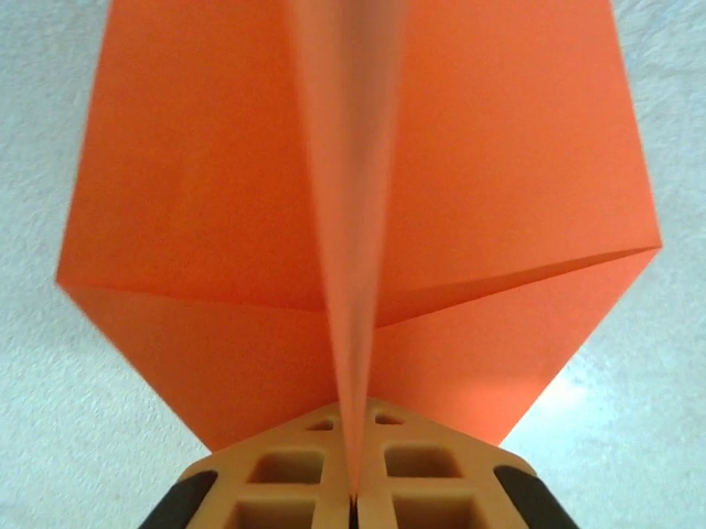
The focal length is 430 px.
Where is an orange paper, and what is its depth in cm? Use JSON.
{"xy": [349, 201], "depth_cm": 8.7}
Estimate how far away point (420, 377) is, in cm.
9.0
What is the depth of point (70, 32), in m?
0.09
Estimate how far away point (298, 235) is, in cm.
8.6
